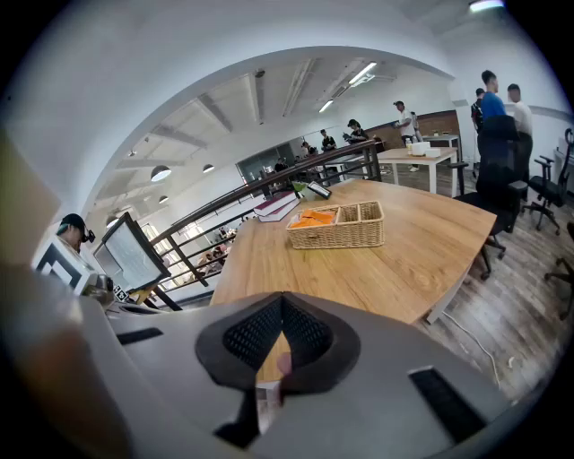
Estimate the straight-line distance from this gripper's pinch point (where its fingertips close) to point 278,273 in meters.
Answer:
0.324

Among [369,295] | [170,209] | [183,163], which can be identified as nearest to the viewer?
[369,295]

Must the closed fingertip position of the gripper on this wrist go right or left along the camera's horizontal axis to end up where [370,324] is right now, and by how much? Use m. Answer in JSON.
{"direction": "right", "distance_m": 0.051}

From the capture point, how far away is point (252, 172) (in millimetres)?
5859

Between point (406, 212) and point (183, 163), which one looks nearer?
point (406, 212)

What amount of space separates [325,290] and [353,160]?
8.255 ft

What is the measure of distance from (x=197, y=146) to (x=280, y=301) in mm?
6351

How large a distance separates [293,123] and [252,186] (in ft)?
18.682

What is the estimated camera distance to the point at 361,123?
394.2 centimetres

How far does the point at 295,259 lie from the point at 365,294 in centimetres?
24.3

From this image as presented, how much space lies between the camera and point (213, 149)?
4.939m

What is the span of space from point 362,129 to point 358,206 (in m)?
3.390

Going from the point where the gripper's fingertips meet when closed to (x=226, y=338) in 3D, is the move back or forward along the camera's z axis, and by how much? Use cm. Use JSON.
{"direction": "back", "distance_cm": 5.6}

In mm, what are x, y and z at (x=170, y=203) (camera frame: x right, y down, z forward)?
(-5400, -1166, 5244)

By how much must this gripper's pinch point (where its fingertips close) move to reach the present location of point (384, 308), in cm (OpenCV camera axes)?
(19.9, 10.5, 10.0)

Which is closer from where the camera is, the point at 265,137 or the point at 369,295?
the point at 369,295

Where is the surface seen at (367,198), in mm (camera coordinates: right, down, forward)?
(422, -150, 631)

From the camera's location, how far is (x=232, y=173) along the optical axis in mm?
5643

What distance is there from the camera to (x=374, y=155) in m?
1.257

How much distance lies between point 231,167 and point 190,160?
1881mm

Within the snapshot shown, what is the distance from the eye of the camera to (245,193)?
4.102 ft

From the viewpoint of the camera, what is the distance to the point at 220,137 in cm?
481.3

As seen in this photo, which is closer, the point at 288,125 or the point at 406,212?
the point at 406,212

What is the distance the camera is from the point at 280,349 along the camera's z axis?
0.215 metres

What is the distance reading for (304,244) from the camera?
18.31 inches

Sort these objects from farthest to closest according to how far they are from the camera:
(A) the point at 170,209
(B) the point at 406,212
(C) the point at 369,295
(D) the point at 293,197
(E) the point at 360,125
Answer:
1. (A) the point at 170,209
2. (E) the point at 360,125
3. (D) the point at 293,197
4. (B) the point at 406,212
5. (C) the point at 369,295

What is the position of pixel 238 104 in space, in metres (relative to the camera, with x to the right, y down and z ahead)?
(-1.537, -4.017, 3.381)
